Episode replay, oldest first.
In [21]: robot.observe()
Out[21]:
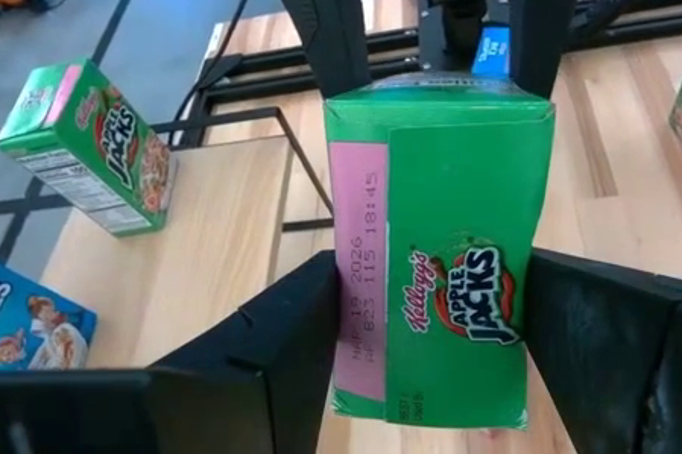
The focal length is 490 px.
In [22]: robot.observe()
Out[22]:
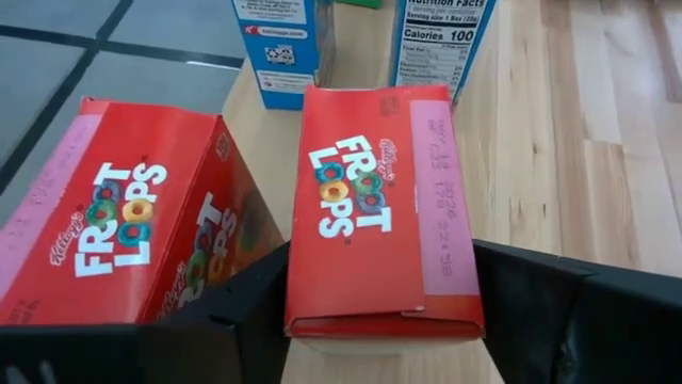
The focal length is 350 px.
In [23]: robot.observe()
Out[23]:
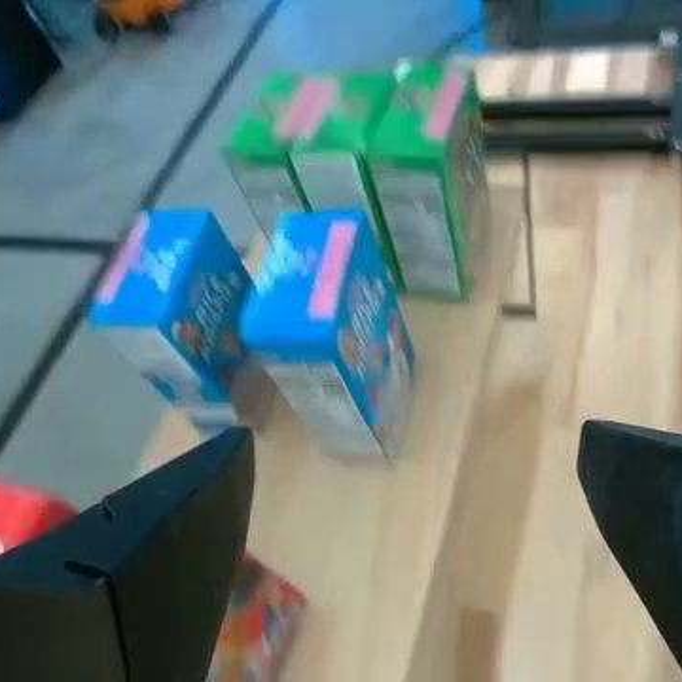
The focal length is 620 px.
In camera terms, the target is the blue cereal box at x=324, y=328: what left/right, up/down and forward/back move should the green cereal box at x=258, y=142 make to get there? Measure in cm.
right by 4.3 cm; down by 10.8 cm; back by 9.3 cm

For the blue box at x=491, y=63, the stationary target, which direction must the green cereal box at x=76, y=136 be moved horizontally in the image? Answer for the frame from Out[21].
right

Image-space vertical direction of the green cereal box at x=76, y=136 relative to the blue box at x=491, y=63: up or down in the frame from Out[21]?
down

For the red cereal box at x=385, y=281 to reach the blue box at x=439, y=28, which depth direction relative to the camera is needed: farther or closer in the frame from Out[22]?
farther

